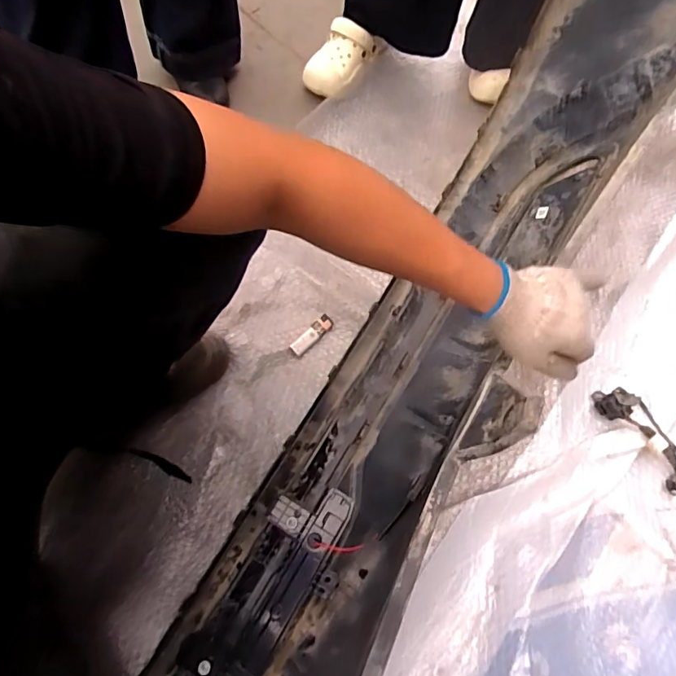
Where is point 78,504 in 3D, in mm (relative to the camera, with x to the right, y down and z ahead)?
(-351, 226, 638)

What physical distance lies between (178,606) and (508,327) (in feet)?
1.69

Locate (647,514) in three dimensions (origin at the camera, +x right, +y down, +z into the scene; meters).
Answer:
(0.417, 0.238, 0.637)

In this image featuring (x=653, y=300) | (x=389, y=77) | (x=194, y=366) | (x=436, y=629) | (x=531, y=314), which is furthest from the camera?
(x=389, y=77)

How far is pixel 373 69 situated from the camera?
955 millimetres

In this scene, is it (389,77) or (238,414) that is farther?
(389,77)

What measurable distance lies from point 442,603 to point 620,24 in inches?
31.00

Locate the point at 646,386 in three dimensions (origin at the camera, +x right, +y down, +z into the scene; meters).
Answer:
(0.462, 0.073, 0.709)

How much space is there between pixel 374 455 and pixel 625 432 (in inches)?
14.11

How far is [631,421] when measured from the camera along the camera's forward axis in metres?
0.68

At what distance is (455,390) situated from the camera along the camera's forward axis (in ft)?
2.14

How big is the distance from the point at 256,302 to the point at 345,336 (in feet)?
0.50

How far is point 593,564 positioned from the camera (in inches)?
24.32

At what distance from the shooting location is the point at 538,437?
67.9cm

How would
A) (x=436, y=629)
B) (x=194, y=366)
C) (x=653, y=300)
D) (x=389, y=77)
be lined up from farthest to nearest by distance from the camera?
(x=389, y=77), (x=653, y=300), (x=194, y=366), (x=436, y=629)

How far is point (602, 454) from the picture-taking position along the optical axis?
661 mm

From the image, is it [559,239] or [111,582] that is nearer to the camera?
[111,582]

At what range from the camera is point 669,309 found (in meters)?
0.76

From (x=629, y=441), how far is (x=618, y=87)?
486mm

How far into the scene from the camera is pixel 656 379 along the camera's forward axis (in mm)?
713

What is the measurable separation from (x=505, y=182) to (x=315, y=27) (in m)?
0.72

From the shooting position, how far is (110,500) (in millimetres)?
640
